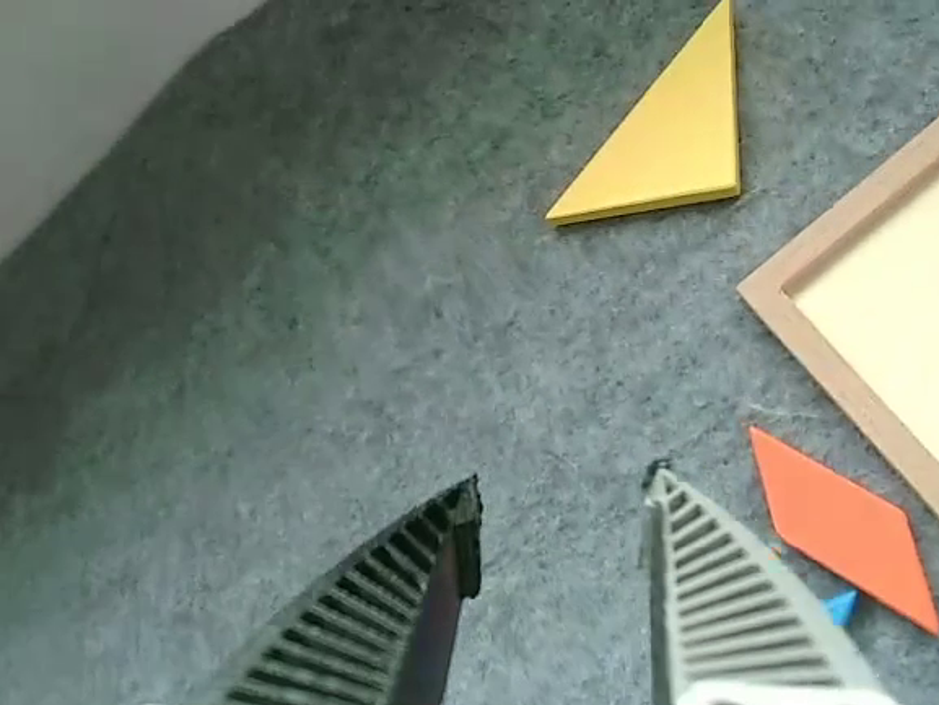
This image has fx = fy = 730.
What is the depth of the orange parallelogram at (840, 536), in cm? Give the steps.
Real size ≈ 2.5 cm
Endpoints: (822, 566), (869, 491)
Apparent size = √((869 - 822)² + (566 - 491)²) = 89 px
Distance from the camera = focal length × real size / apparent size = 730 × 2.5 / 89 = 20.5 cm
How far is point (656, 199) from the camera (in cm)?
25.2
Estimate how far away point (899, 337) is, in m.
0.220
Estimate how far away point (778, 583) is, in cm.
9.6
